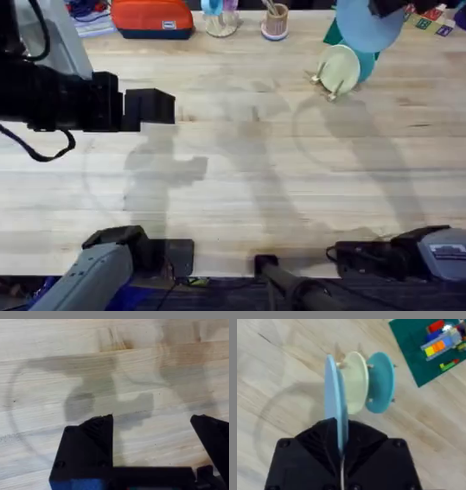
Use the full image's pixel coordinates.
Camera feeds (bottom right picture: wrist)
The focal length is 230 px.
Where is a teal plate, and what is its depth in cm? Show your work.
Location: (383, 380)
Edge pixels: (379, 412), (381, 352)
Apparent size = sqrt((381 - 379)^2 + (412 - 352)^2) = 60 px
Physical size: about 10.8 cm
Depth = focal length * physical size / apparent size = 230 * 10.8 / 60 = 41.4 cm
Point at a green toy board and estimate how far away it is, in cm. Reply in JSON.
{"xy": [412, 334], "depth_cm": 50.4}
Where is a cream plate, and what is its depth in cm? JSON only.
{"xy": [355, 392], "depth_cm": 40.7}
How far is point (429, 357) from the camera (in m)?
0.448
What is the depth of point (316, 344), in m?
0.463
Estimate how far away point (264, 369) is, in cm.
44.4
